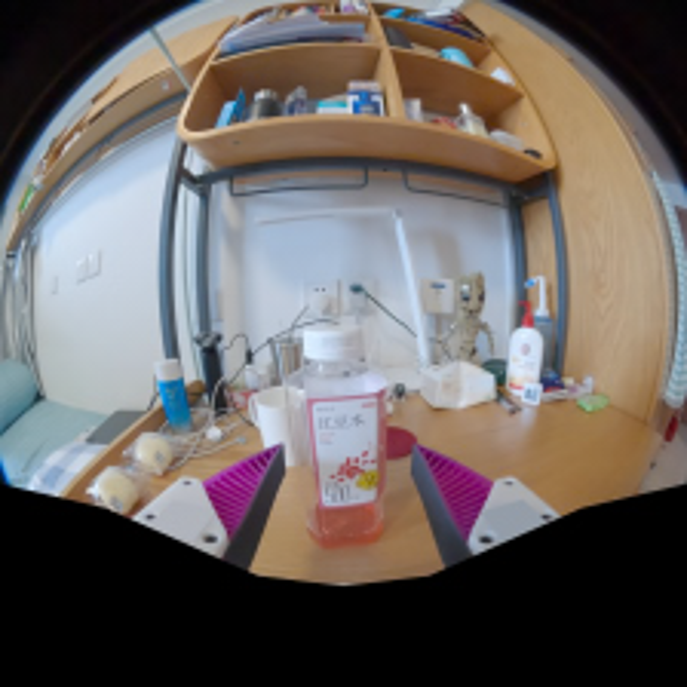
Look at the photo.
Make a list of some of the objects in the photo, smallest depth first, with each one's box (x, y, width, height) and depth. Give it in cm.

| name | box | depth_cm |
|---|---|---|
| pink liquid bottle | [304, 325, 82, 224] | 15.9 |
| round cream-colored object | [135, 436, 40, 39] | 25.4 |
| white mug | [248, 386, 59, 80] | 29.4 |
| blue bottle | [153, 359, 40, 73] | 34.7 |
| red round coaster | [386, 426, 31, 34] | 36.0 |
| wooden shelf | [184, 113, 365, 68] | 36.4 |
| white pump bottle | [506, 301, 37, 95] | 44.4 |
| white tissue box | [420, 362, 77, 46] | 45.5 |
| groot figurine | [457, 273, 37, 92] | 49.8 |
| green object | [482, 359, 24, 27] | 57.6 |

